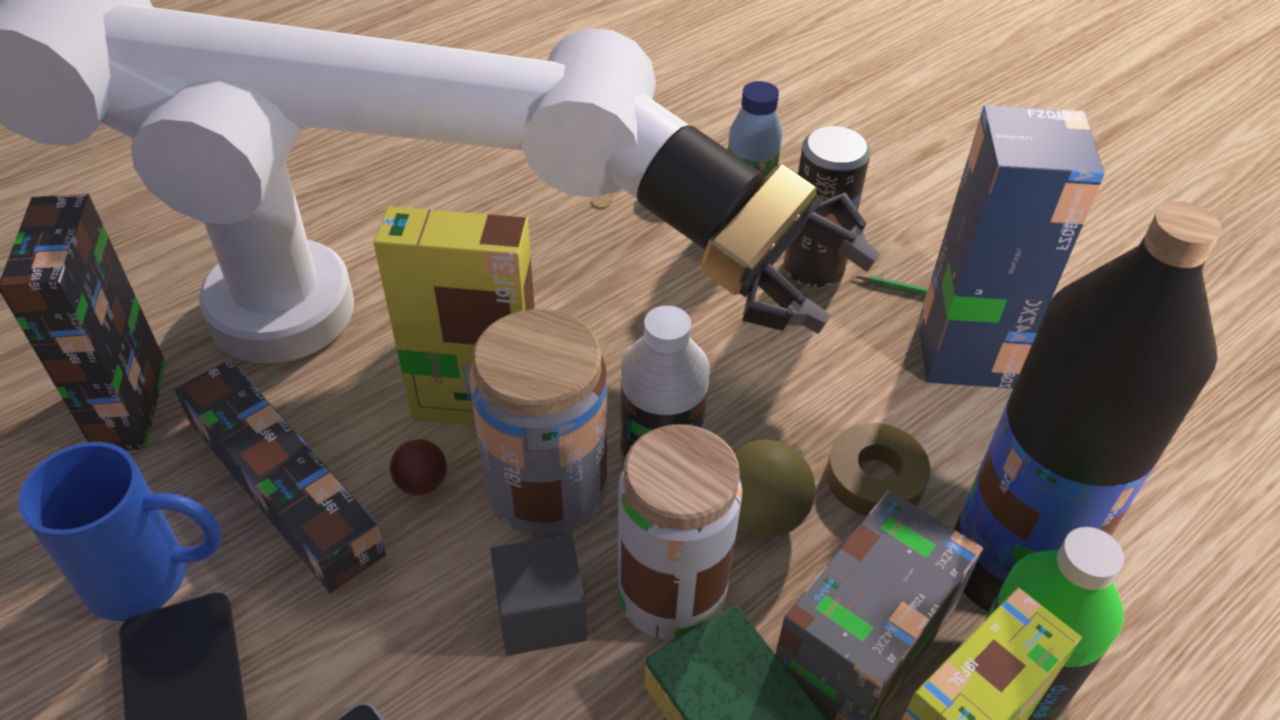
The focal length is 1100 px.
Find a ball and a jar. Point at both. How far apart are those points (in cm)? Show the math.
Ball: at (773, 488), depth ≈ 72.1 cm
Jar: at (676, 529), depth ≈ 61.5 cm
Offset across the image ≈ 6.8 cm
Depth offset = 72.1 - 61.5 = 10.6 cm
Distance = √(offset across the image² + depth offset²) = √(6.8² + 10.6²) = 12.6 cm
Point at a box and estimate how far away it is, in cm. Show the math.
Position in the image: (282, 475)
Edge pixels: (250, 496), (309, 448)
Span in the image = √((309 - 250)² + (496 - 448)²) = 76 px
Actual span ≈ 5.1 cm
Depth = focal length × actual span / span in the image = 1100 × 5.1 / 76 = 73.8 cm
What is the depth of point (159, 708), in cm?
66.7
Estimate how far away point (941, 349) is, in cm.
83.4
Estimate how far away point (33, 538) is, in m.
0.755
